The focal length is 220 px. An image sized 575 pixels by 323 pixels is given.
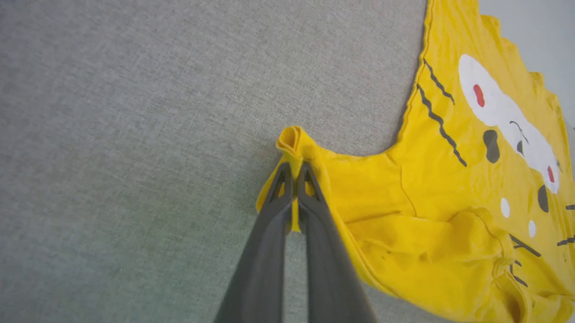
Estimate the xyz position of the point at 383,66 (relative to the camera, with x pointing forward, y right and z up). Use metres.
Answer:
(0.170, 0.076, 0.068)

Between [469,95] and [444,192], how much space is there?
0.112m

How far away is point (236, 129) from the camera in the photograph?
0.123m

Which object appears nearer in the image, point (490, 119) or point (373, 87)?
point (373, 87)

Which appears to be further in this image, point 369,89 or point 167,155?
point 369,89

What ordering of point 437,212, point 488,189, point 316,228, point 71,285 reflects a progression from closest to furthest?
point 316,228, point 71,285, point 437,212, point 488,189

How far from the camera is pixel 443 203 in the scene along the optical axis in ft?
0.540

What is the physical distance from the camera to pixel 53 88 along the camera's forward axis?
0.096 meters

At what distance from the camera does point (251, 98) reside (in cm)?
12.8

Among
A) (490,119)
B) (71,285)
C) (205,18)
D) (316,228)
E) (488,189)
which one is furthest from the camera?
(490,119)

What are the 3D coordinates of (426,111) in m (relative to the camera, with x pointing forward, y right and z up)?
(0.175, 0.112, 0.034)

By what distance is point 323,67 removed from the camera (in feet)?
0.488

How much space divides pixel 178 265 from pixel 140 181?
1.79 inches

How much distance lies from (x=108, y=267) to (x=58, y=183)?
0.145ft

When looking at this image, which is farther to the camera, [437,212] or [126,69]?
[437,212]

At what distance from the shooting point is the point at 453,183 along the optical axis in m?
0.171

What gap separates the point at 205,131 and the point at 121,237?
6.4 centimetres

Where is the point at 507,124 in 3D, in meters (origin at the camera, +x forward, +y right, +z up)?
(0.234, 0.246, 0.033)

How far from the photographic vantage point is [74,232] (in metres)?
0.093

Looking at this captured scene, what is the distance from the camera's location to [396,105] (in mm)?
168

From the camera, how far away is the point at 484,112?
0.702ft

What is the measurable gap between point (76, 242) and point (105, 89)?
2.84 inches
